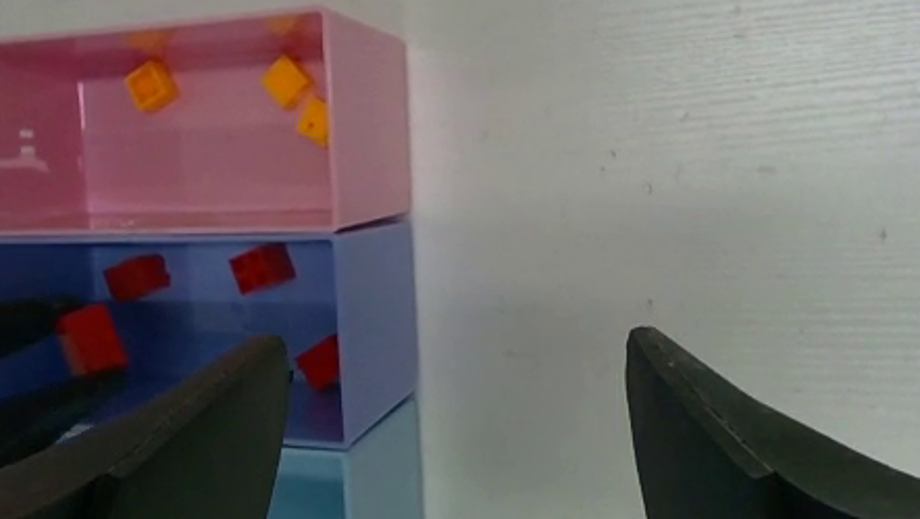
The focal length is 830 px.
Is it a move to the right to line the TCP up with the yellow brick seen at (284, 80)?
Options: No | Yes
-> No
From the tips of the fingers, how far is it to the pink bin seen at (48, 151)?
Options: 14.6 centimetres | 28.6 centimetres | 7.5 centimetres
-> 28.6 centimetres
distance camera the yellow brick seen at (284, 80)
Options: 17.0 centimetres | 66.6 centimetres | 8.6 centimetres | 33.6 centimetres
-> 33.6 centimetres
